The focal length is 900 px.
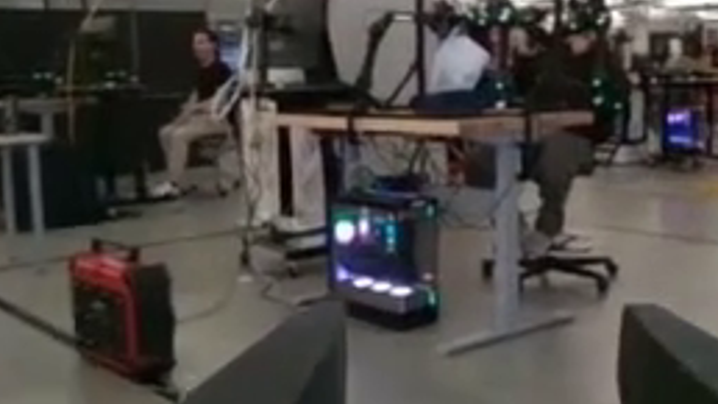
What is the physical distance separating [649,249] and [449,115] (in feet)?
6.18

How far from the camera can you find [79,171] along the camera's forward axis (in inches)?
217.75

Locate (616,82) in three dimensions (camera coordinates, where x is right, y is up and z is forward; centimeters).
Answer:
(107.5, 50.0, 371.7)

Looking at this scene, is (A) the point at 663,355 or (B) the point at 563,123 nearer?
(A) the point at 663,355

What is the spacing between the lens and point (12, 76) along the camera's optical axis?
18.573ft

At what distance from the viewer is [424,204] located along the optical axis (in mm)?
3708

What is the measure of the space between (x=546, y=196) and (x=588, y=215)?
6.154 ft

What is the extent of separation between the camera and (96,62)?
222.26 inches

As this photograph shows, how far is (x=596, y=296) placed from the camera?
3961 mm

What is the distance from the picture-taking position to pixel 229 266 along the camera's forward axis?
15.192ft

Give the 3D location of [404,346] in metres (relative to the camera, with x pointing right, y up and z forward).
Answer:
(0.177, -0.544, 3.433)

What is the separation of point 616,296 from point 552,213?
1.812 feet

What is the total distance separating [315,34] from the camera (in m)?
4.38

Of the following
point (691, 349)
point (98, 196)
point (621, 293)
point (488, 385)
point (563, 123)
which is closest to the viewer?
point (691, 349)

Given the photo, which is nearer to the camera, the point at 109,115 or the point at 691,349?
the point at 691,349

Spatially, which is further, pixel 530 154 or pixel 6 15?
pixel 6 15

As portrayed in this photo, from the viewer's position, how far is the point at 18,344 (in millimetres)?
3599

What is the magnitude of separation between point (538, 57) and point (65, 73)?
10.684ft

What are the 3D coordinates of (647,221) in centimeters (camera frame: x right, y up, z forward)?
(169.2, -11.2, 523.5)

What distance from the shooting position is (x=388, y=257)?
375.8 cm

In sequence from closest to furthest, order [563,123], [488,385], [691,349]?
[691,349] < [488,385] < [563,123]

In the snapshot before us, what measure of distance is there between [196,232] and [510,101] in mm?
2529

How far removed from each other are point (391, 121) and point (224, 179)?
9.079 feet
